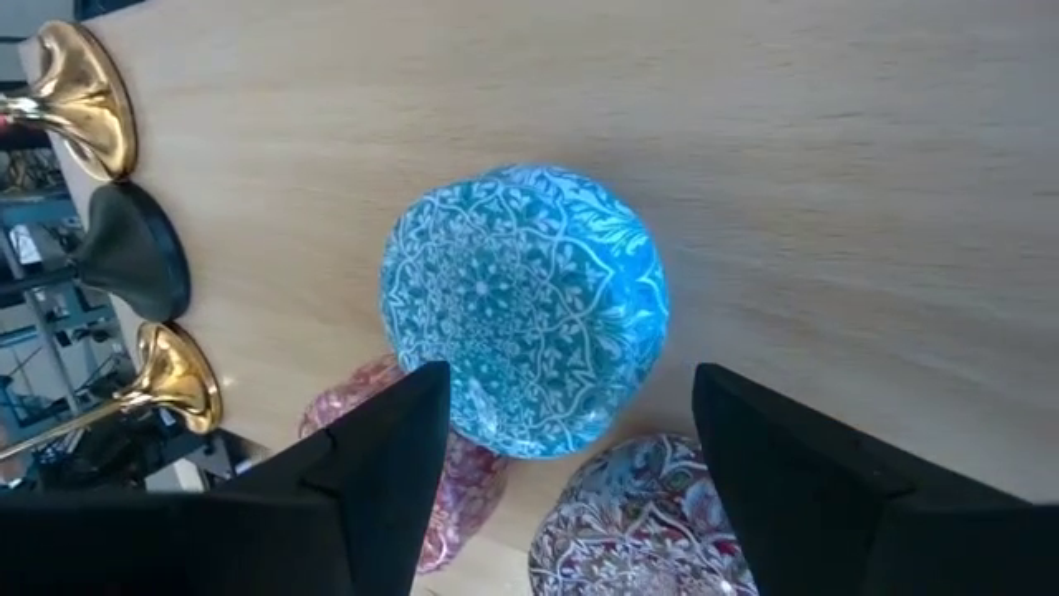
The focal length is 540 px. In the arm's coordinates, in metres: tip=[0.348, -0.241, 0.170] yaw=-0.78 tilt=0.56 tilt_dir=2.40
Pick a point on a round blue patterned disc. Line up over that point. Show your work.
Round blue patterned disc: pixel (527, 298)
Where the gripper would land: (578, 384)
Gap right in the picture: about -0.011 m
Gap up in the picture: about 0.018 m
Picture right, in the arm's axes = (cos(yaw), sin(yaw)) = (cos(-0.78), sin(-0.78)) = (0.711, -0.703)
Picture up, in the arm's axes = (-sin(yaw), cos(yaw)) = (0.703, 0.711)
Move = gap right * picture right + gap up * picture up = -0.011 * (0.711, -0.703) + 0.018 * (0.703, 0.711) = (0.005, 0.021) m
Goal = tip + move = (0.348, -0.241) + (0.005, 0.021) = (0.353, -0.220) m
Length of the move = sqrt(0.005^2 + 0.021^2) = 0.022 m
Lined up already (within 0.02 m)? 0.022 >= 0.02, so no
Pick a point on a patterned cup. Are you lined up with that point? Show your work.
Patterned cup: pixel (472, 482)
Where the gripper would land: (578, 384)
Gap right in the picture: about -0.036 m
Gap up in the picture: about -0.049 m
Picture right, in the arm's axes = (cos(yaw), sin(yaw)) = (cos(-0.78), sin(-0.78)) = (0.711, -0.703)
Picture up, in the arm's axes = (-sin(yaw), cos(yaw)) = (0.703, 0.711)
Move = gap right * picture right + gap up * picture up = -0.036 * (0.711, -0.703) + (-0.049) * (0.703, 0.711) = (-0.060, -0.010) m
Goal = tip + move = (0.348, -0.241) + (-0.060, -0.010) = (0.288, -0.251) m
Length of the move = sqrt((-0.060)^2 + (-0.010)^2) = 0.061 m
Lined up (within 0.02 m)? 0.061 >= 0.02, so no
